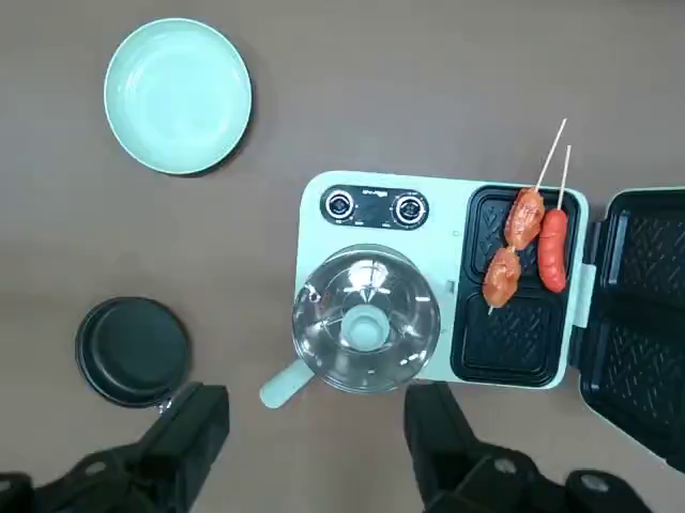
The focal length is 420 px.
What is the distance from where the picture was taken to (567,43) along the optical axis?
0.532 m

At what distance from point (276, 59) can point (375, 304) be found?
362mm

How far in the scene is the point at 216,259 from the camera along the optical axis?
1.929 feet

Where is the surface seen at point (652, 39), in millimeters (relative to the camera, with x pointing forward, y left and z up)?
(526, -392, 285)

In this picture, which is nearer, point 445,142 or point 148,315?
point 445,142

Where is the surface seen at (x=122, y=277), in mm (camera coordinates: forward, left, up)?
(597, 324, -24)

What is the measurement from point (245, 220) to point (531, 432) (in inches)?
19.81

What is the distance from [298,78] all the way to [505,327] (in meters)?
0.427

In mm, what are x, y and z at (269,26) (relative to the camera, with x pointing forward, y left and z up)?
(549, 102, 314)

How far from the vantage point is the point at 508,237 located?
50.1 centimetres

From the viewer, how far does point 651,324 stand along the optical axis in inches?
16.44

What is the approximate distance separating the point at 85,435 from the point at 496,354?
618mm

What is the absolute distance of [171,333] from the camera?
0.592 metres

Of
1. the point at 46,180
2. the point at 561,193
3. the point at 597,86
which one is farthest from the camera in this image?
the point at 46,180

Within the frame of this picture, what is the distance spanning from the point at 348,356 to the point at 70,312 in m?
0.447

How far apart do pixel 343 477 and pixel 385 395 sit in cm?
14.3

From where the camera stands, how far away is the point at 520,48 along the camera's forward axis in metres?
0.536

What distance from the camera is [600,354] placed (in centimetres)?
47.8

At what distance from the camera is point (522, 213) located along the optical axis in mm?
490

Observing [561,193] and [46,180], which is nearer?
[561,193]

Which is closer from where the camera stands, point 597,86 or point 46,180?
point 597,86

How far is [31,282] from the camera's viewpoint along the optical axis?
1.984 feet

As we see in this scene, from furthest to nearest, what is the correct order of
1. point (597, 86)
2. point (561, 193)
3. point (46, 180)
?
1. point (46, 180)
2. point (597, 86)
3. point (561, 193)
